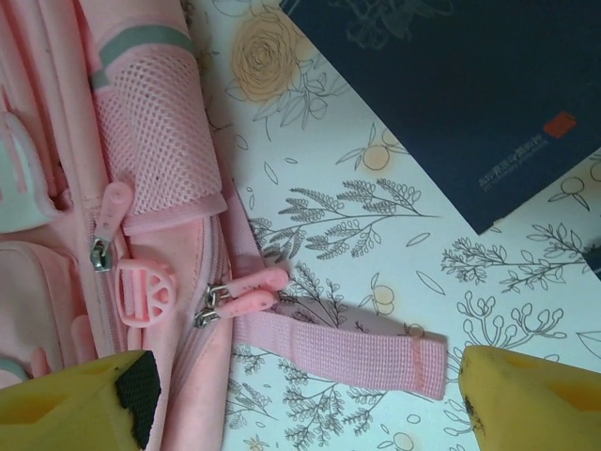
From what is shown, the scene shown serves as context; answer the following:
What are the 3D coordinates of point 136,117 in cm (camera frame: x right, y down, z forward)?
(-7.7, -5.0, 16.9)

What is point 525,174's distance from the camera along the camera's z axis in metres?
0.111

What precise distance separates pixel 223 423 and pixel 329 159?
17.8 cm

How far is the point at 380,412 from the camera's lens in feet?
0.562

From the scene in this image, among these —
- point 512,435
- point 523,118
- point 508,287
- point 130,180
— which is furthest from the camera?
point 130,180

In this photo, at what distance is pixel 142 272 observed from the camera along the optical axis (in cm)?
18.0

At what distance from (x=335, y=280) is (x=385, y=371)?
47mm

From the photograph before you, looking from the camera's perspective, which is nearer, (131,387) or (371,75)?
(131,387)

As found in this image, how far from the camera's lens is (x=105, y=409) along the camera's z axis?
7.1cm

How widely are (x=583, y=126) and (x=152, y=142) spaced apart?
16.4 centimetres

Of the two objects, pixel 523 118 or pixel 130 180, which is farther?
pixel 130 180

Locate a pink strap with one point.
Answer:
(338, 352)

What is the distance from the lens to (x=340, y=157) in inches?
6.49

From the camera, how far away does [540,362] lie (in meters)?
0.078

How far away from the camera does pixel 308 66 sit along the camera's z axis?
0.548 ft

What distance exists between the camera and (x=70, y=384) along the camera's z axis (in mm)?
72

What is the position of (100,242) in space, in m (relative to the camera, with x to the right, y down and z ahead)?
(-0.102, 0.009, 0.183)

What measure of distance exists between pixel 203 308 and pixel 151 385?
0.328 feet

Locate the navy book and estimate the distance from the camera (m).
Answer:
(451,94), 0.124 m
